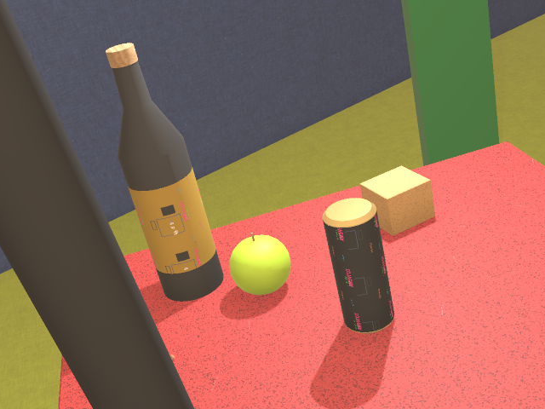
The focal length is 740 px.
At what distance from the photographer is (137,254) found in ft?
3.318

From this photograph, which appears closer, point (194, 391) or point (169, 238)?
point (194, 391)

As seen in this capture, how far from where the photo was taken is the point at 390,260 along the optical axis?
2.828 ft

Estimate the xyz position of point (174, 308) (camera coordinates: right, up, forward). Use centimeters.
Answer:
(-11.5, -12.2, 87.2)

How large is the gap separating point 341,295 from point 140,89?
0.304m

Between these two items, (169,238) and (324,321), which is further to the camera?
(169,238)

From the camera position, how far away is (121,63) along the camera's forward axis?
771 mm

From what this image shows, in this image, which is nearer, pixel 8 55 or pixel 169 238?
pixel 8 55

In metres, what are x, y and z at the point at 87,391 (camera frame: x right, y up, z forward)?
(-0.093, -0.094, 0.374)

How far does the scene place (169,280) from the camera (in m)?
0.872

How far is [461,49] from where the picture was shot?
276.3 cm

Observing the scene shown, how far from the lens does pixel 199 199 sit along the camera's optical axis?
85.4cm

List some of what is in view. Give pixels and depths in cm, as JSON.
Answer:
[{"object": "bottle", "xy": [163, 187], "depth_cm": 81.2}, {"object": "box", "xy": [399, 198], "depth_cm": 89.3}, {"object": "can", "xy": [358, 264], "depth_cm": 70.8}]

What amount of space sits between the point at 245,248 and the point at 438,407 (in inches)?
11.37

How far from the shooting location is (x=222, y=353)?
77.5cm

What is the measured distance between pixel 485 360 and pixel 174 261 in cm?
36.6

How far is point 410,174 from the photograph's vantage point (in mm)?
929

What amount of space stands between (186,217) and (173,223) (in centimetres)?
1.7
